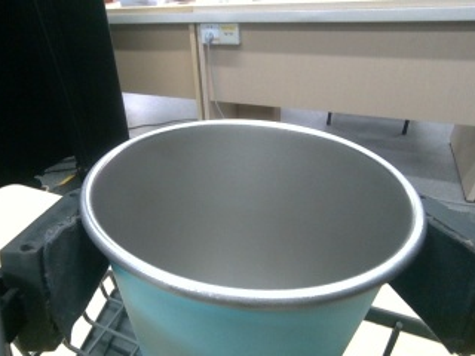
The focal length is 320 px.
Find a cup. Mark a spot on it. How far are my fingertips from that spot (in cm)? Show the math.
Where the fingertips would meet: at (235, 196), depth ~ 11.2 cm
Cup: at (253, 245), depth ~ 14.3 cm
Ahead = object depth - fingertip depth = 14.3 - 11.2 = 3.1 cm
Right of the fingertips ~ 1.0 cm
Down from the fingertips ~ 2.3 cm
Total distance = sqrt(ahead**2 + right**2 + down**2) = sqrt(3.1**2 + 1.0**2 + 2.3**2) = 4.0 cm
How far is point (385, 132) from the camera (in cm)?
181.1
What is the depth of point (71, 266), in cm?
7.5
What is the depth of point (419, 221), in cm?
6.9
